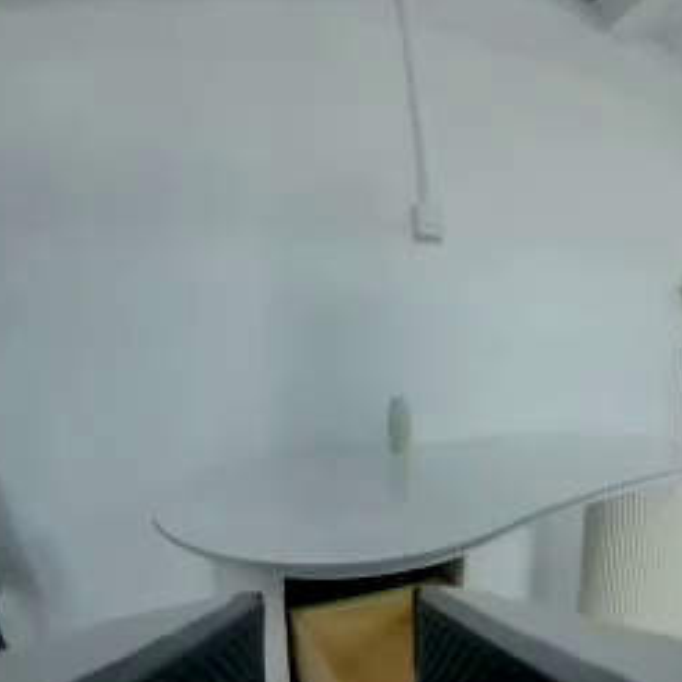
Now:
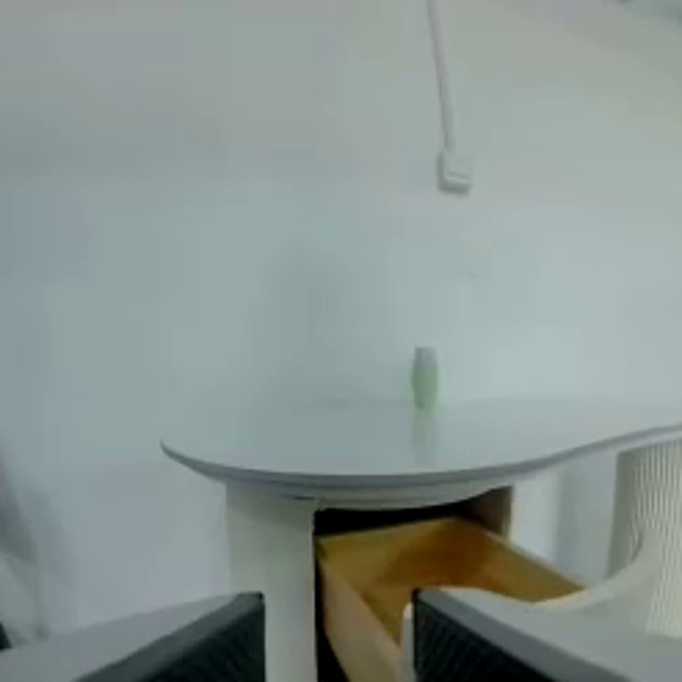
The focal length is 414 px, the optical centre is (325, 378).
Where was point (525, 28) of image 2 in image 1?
[501, 67]
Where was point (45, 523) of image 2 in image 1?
[49, 564]
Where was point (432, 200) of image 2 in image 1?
[406, 250]
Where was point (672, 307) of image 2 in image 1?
[647, 338]
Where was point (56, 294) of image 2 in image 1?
[52, 352]
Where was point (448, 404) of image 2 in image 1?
[423, 450]
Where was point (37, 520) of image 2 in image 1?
[41, 562]
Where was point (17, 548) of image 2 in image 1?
[25, 587]
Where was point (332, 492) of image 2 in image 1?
[291, 577]
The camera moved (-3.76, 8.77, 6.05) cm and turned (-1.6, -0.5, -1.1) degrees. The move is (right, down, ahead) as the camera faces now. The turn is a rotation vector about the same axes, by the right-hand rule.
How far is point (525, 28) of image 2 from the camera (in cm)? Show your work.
Same point in image 1: (501, 67)
Lens distortion: too large to triangulate
Depth by eye: about 105.7 cm
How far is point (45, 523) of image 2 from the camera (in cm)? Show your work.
Same point in image 1: (49, 564)
Lens distortion: too large to triangulate
Depth by eye: about 79.8 cm
